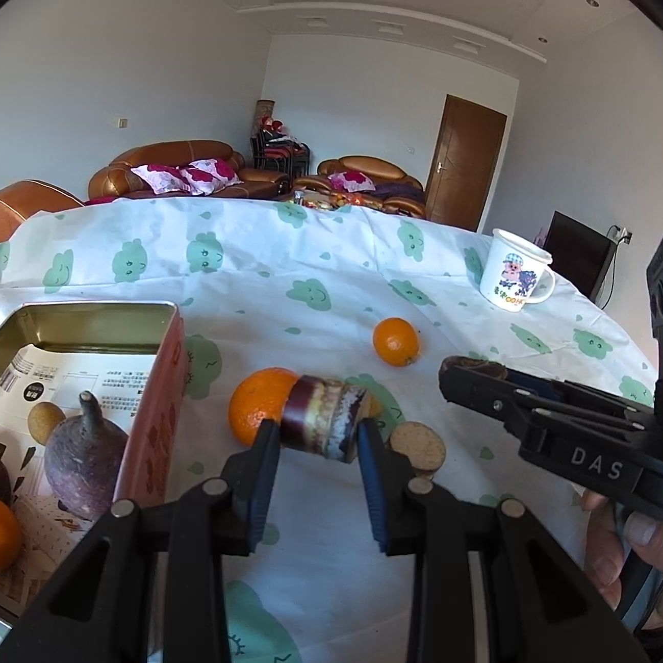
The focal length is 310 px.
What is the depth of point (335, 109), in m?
3.351
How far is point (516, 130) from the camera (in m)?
2.724
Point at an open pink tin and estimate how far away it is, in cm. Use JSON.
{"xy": [151, 403], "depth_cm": 12.7}
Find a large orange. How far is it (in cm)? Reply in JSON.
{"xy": [258, 406], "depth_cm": 14.2}
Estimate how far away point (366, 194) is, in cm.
307.2
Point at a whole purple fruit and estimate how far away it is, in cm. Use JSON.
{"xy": [85, 457], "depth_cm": 9.3}
